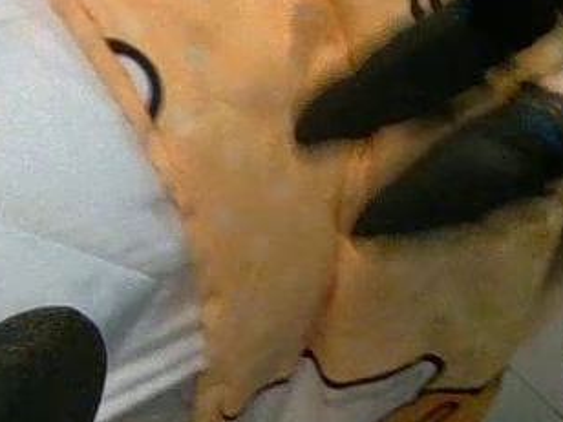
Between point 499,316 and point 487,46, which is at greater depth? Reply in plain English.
Point 499,316 is deeper.

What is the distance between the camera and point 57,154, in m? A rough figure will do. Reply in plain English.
The depth is 0.29 m.

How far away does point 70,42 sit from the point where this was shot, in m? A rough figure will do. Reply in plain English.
About 0.31 m from the camera.

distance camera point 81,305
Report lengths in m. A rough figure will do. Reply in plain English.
About 0.28 m.

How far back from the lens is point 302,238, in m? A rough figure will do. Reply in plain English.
Point 302,238 sits about 0.32 m away.

